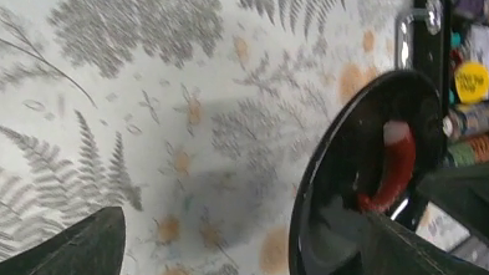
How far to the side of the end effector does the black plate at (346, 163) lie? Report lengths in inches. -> Right by 2 inches.
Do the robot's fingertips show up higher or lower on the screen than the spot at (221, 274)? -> Higher.
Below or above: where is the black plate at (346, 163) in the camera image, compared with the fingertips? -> Above.
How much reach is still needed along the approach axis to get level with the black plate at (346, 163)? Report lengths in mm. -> 96 millimeters.
